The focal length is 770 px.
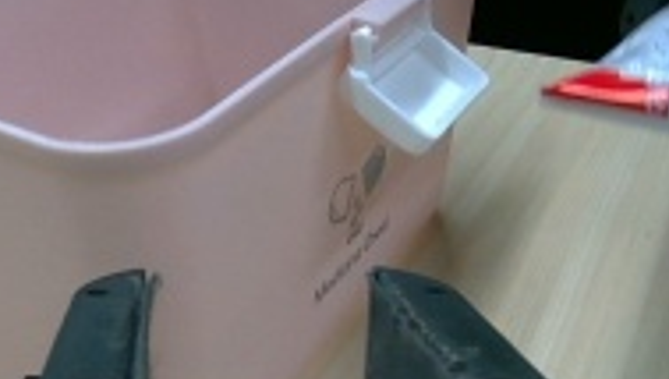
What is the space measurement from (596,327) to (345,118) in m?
0.143

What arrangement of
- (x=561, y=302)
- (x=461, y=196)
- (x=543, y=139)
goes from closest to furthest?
(x=561, y=302) → (x=461, y=196) → (x=543, y=139)

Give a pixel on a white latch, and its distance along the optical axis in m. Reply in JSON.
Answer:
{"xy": [419, 83], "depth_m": 0.232}

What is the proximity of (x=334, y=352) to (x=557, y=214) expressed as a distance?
0.464 feet

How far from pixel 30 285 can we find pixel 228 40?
0.741ft

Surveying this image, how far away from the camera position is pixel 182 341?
7.62 inches

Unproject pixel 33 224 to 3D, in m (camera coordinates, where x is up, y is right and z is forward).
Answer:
(-0.008, -0.073, 0.178)

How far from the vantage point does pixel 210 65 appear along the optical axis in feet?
1.339

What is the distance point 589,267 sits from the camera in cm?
34.3

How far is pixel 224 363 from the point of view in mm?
211

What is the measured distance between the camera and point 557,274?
0.337m

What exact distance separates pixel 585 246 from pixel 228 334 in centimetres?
20.1

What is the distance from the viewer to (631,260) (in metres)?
0.349

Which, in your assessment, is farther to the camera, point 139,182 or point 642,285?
point 642,285

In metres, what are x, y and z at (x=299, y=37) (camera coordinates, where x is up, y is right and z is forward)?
(0.072, -0.019, 0.378)

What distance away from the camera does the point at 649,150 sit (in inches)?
16.90

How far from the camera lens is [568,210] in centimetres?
37.9

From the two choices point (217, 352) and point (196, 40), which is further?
point (196, 40)

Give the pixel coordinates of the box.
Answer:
[153,118]
